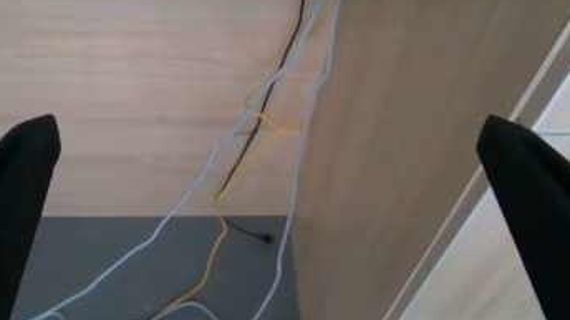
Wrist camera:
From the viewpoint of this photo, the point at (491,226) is 49.4 cm away.
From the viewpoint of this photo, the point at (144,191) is 123.0 cm away.
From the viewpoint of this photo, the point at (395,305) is 65.4 cm away.
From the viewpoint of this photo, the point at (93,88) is 99.6 cm away.
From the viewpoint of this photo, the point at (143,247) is 124.8 cm away.
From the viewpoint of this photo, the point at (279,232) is 131.1 cm away.
